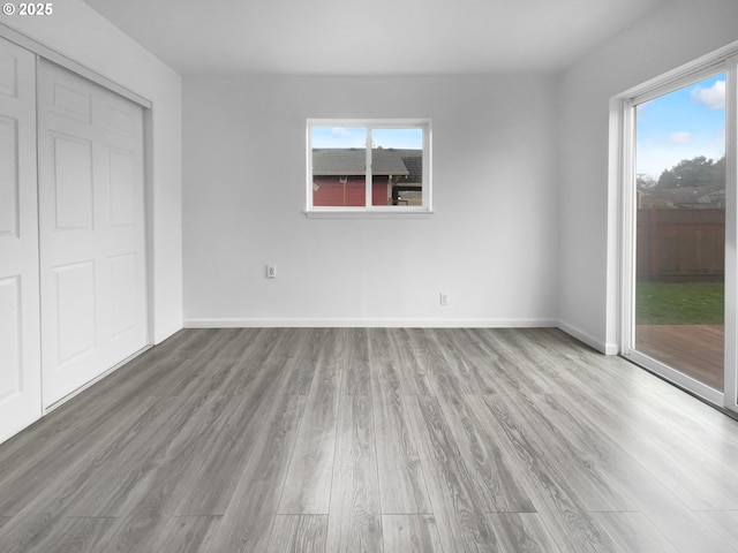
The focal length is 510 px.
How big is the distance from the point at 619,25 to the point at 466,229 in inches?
85.2

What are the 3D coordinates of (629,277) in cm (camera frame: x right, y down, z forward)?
(207, 0, 408)

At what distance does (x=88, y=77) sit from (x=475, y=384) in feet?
10.6

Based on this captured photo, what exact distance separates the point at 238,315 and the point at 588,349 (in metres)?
3.33

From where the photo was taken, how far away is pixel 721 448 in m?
2.40

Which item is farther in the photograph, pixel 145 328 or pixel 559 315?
pixel 559 315

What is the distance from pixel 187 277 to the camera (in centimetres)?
516

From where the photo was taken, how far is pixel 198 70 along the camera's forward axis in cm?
491

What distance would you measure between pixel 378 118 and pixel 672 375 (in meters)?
3.43

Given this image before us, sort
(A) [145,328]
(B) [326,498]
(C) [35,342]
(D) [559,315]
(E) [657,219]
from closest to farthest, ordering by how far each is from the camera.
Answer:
(B) [326,498]
(C) [35,342]
(E) [657,219]
(A) [145,328]
(D) [559,315]

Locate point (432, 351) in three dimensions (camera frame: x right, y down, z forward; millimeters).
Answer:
(535, 631, 4273)

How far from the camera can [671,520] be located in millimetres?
1801

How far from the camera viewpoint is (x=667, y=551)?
1.63 m

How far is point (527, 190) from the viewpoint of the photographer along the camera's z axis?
518 cm

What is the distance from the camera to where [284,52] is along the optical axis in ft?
14.4

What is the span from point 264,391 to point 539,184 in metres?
3.48

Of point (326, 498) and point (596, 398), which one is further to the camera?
point (596, 398)

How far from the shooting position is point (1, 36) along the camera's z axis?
251cm

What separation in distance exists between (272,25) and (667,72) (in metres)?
2.74

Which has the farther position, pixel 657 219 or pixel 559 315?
pixel 559 315

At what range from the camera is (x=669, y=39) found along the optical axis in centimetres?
329

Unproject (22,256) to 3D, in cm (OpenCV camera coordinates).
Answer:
(-180, -10, 265)

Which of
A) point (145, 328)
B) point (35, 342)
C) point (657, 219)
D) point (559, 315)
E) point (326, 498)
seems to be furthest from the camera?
point (559, 315)
